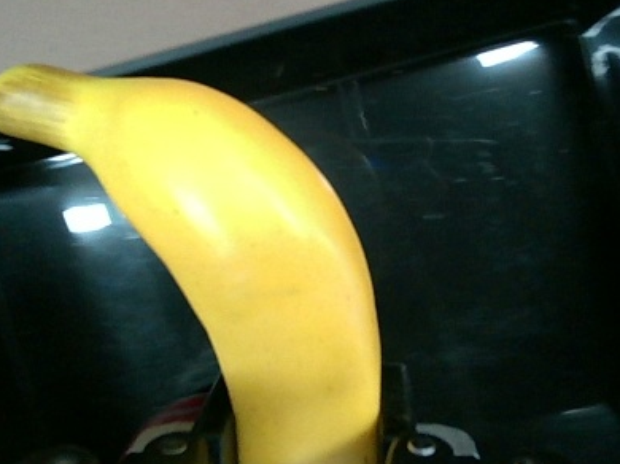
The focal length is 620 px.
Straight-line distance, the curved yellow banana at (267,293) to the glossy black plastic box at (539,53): 0.20 metres.
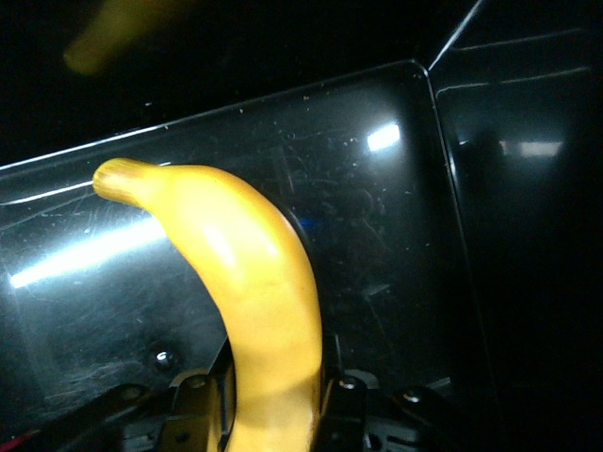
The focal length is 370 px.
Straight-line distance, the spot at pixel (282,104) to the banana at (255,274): 0.08 metres.
